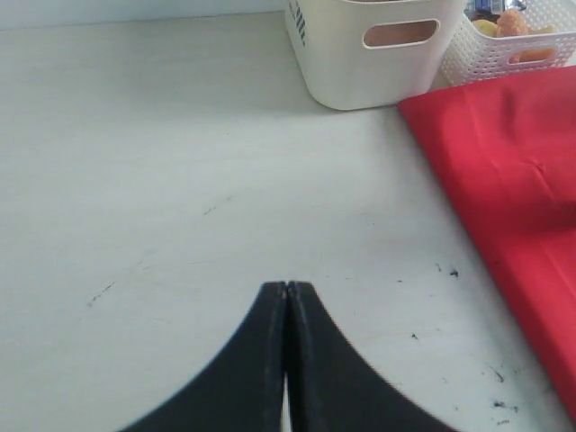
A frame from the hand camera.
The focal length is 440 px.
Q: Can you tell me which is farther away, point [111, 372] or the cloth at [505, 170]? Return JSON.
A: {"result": "cloth at [505, 170]"}
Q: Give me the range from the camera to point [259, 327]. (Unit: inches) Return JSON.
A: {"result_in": 3.5}
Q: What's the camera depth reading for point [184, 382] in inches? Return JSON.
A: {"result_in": 13.4}
